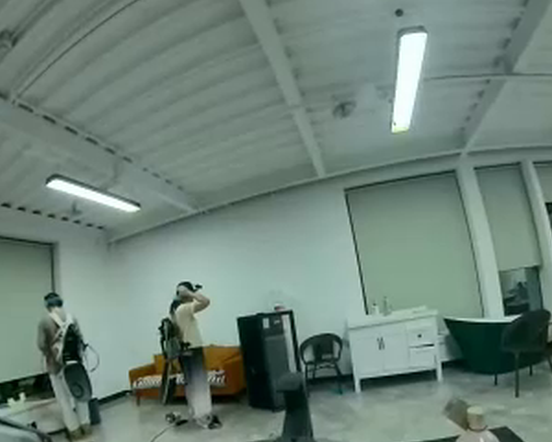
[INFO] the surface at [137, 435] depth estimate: 2.08 m.
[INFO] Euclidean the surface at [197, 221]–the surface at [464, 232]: 3.73 m.
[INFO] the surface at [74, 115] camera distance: 2.12 m.
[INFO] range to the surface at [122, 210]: 4.12 m.
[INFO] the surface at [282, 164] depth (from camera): 3.65 m.
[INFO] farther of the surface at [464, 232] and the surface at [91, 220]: The surface at [91, 220].
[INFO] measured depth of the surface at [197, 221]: 4.23 m.
